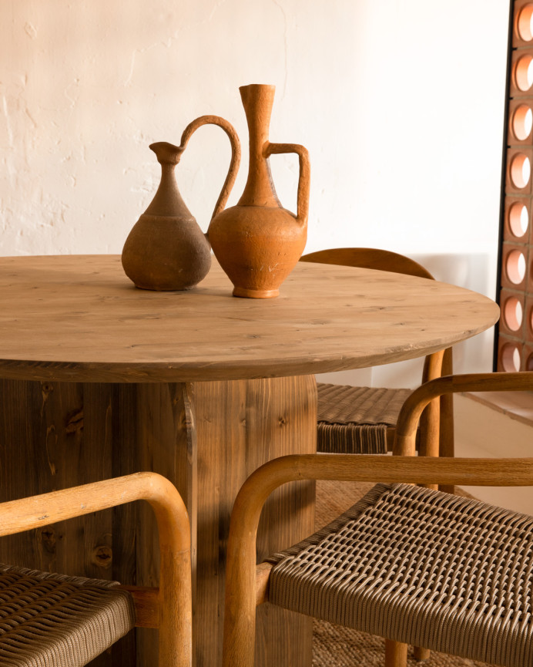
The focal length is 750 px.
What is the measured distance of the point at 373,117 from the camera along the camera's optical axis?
10.2 ft

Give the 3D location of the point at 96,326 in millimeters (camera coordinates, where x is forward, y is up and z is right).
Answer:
(1129, 10, -256)

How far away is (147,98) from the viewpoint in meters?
2.84

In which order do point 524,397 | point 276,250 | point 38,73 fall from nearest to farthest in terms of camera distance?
point 276,250, point 38,73, point 524,397

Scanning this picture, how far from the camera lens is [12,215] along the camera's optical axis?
2785 millimetres

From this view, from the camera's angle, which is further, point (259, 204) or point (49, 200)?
point (49, 200)

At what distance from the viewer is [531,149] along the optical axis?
3102mm

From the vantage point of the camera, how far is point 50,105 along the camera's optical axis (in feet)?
9.02

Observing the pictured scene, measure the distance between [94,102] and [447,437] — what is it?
5.90ft

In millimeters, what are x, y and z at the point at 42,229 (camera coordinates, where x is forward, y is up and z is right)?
(2828, 392, -844)

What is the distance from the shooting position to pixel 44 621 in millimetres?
905

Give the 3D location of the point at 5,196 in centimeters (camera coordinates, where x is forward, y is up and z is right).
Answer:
(276, 51, -96)

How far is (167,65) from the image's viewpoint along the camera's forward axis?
2.84 metres

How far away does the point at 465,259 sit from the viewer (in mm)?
3293

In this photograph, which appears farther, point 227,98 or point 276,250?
point 227,98

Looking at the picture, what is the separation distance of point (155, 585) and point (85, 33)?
2145mm

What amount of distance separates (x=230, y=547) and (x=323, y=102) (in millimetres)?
2374

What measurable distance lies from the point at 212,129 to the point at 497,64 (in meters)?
1.27

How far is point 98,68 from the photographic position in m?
2.77

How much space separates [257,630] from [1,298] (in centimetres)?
79

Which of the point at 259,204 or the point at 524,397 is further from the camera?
the point at 524,397

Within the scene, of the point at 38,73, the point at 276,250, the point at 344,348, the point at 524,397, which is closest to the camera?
the point at 344,348

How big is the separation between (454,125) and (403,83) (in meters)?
0.29
